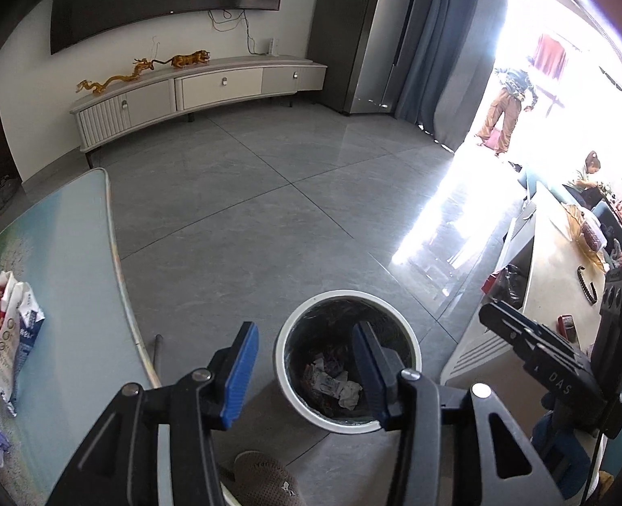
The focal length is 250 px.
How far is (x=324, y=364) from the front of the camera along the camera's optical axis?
503 millimetres

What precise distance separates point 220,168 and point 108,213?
2.947 feet

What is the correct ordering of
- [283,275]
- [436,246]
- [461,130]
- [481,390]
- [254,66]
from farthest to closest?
[461,130]
[254,66]
[436,246]
[283,275]
[481,390]

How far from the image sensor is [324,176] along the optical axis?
1098 mm

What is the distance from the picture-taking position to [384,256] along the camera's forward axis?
2.767ft

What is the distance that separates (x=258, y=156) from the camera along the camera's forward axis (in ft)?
3.69

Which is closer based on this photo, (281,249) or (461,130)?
(281,249)

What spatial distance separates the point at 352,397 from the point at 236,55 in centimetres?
200.4

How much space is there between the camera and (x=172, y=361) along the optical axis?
19.94 inches

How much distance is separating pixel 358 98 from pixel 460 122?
0.92 meters

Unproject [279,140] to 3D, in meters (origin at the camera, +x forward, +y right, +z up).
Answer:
(1.270, -0.173, 0.620)

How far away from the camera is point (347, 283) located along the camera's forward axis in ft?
2.45

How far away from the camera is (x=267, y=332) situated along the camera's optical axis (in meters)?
0.61

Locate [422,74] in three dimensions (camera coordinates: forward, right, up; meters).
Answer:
(1.615, 0.984, 1.579)

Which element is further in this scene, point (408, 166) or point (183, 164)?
point (408, 166)

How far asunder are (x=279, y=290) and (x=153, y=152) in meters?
1.07

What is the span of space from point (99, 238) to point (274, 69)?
1.67 meters

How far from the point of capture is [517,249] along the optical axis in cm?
67.1

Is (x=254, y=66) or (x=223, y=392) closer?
(x=223, y=392)

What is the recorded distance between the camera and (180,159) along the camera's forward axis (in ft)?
3.43

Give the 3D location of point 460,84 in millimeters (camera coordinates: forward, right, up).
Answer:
(1436, 1242, 1414)

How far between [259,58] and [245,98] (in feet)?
1.14

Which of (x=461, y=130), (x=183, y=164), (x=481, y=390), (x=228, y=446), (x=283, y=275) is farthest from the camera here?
(x=461, y=130)
